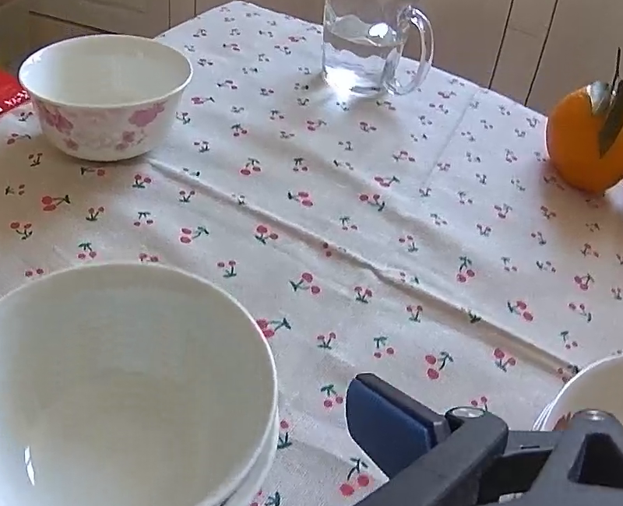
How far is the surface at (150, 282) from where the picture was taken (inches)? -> about 6.6 in
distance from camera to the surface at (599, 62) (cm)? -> about 102.4 cm
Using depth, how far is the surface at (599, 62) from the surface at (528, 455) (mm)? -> about 1163 mm
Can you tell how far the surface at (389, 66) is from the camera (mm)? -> about 458 mm
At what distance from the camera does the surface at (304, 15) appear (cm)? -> about 125.4 cm
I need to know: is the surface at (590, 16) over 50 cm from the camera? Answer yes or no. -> yes
